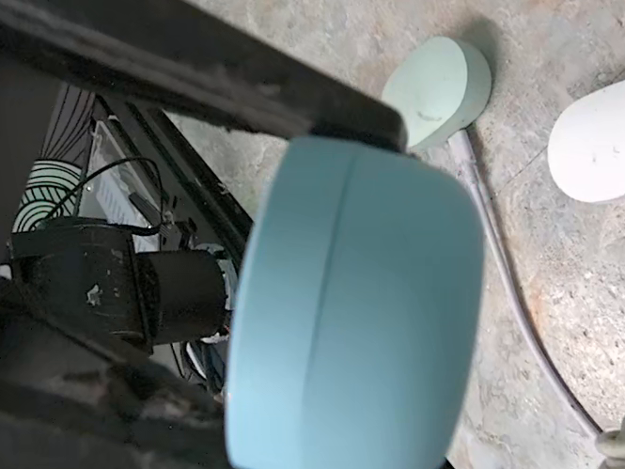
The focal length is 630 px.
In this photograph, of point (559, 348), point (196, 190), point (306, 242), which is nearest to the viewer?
point (306, 242)

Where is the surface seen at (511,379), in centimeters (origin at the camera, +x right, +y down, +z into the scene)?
(9.7, 6.4, 29.5)

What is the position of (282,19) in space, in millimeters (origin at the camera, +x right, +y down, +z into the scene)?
(-18, -136, 434)

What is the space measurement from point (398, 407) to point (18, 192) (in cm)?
9.9

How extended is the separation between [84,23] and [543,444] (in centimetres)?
27.0

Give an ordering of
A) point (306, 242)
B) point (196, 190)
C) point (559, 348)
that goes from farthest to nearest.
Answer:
point (196, 190) → point (559, 348) → point (306, 242)

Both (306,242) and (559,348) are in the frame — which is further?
(559,348)

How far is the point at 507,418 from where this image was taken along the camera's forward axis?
11.71 inches

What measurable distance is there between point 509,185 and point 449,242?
242 mm

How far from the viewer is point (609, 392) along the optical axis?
25.8 centimetres

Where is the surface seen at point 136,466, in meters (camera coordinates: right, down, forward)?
(-0.021, 0.026, 0.077)

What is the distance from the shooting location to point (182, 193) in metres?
0.536

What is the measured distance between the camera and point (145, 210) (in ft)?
1.928

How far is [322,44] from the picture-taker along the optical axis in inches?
15.73

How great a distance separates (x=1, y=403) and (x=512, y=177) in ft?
0.847

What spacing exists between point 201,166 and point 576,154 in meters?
0.345

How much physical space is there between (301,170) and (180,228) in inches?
18.40

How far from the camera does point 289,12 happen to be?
42.8cm

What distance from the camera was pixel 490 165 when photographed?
303 mm

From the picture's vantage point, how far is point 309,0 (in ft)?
1.344

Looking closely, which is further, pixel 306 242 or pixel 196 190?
pixel 196 190

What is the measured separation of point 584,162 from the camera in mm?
257
